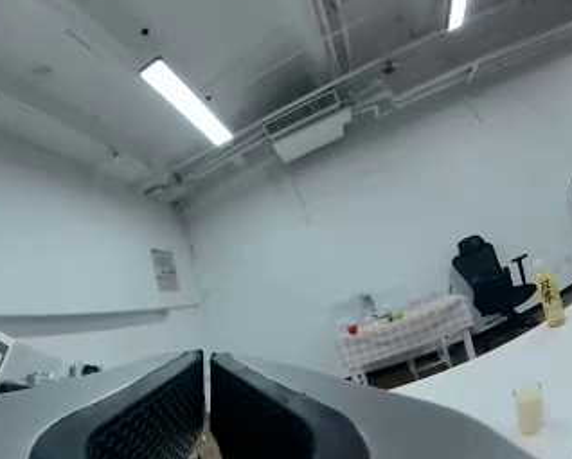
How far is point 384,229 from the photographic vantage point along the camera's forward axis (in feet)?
10.57

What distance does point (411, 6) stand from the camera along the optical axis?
104.64 inches

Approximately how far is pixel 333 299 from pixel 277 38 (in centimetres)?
281.7

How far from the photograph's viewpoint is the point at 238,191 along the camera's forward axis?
12.142 feet

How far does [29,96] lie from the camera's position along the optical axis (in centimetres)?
135.8

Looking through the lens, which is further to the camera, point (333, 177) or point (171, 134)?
point (333, 177)

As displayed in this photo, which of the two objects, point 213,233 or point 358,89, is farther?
point 213,233

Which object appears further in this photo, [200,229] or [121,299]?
[200,229]

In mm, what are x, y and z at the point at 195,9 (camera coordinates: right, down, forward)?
(-617, -1757, 1703)

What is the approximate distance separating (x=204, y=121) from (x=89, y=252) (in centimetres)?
160.9

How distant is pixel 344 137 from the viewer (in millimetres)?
3518

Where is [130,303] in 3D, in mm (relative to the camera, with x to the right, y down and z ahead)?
(-1484, 753, 2315)

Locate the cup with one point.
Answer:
(526, 411)

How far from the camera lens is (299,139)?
309.0 centimetres

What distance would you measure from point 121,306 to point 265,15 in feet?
9.80

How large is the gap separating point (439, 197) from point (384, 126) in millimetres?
1097

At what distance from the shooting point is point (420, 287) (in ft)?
9.91

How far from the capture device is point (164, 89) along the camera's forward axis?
1.68 meters
